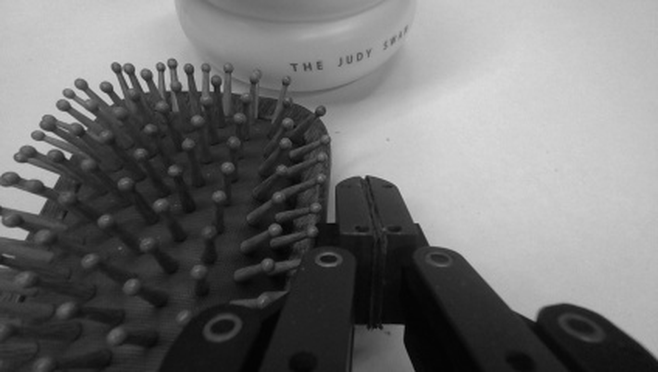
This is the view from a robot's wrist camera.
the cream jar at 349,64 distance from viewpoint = 13.0 centimeters
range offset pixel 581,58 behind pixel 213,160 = 6.7 centimeters
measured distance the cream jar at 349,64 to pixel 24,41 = 15.9 centimeters
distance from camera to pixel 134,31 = 16.6 centimeters
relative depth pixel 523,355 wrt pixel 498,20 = -13.6 centimeters
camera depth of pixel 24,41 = 16.0 centimeters
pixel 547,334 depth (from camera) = 5.2 centimeters
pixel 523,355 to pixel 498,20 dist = 18.9 centimeters
